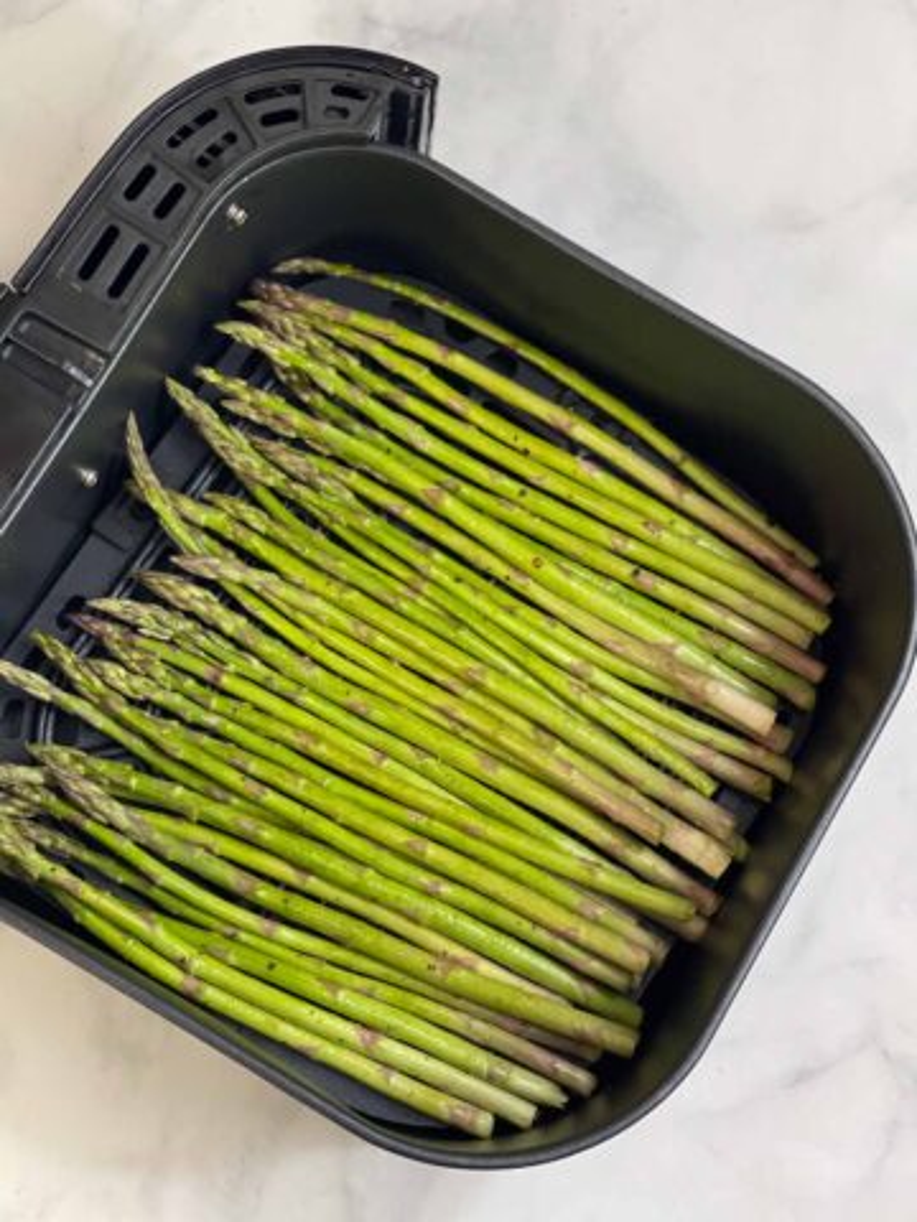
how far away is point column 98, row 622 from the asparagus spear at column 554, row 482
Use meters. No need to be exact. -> ~0.13 m
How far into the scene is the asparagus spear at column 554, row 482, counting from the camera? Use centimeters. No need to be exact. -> ~61 cm
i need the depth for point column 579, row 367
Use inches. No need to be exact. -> ~25 in
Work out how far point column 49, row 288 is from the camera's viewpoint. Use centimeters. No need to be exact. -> ~58 cm
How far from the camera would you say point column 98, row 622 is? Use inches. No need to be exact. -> ~24 in
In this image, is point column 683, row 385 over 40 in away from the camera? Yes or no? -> No
